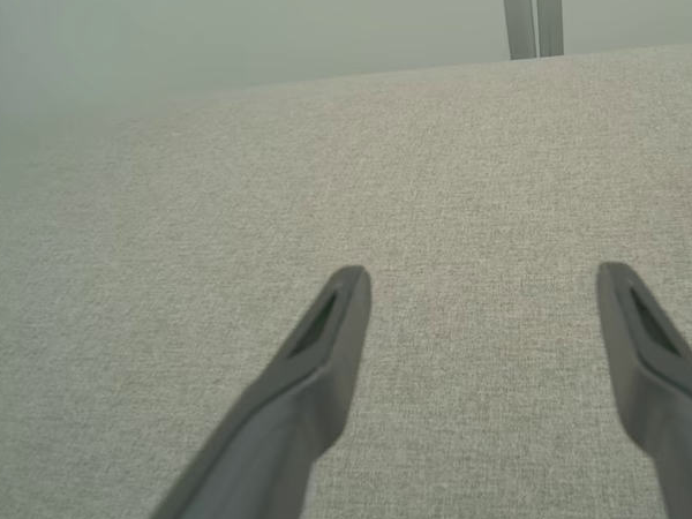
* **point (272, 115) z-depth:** 46.6 centimetres
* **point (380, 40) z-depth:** 79.2 centimetres
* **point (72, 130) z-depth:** 56.9 centimetres
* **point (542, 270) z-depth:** 25.1 centimetres
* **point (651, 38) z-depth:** 66.9 centimetres
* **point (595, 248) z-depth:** 25.0 centimetres
